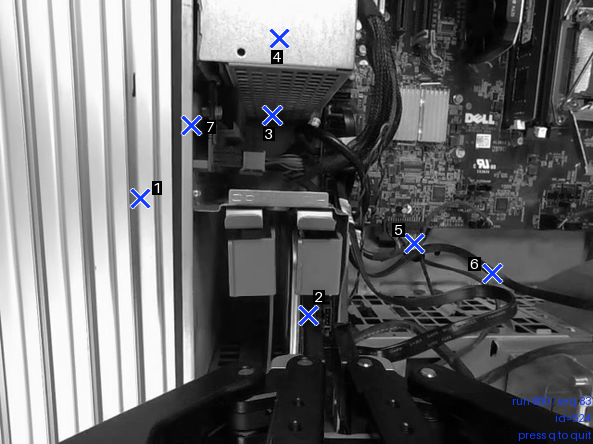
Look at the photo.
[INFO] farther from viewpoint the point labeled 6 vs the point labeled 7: point labeled 6
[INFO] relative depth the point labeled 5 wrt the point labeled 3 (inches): 1.7
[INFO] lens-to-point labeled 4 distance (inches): 5.6
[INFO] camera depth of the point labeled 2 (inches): 6.9
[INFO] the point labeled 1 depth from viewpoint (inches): 11.7
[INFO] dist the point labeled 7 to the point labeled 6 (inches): 11.6
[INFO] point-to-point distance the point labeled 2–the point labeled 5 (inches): 6.5
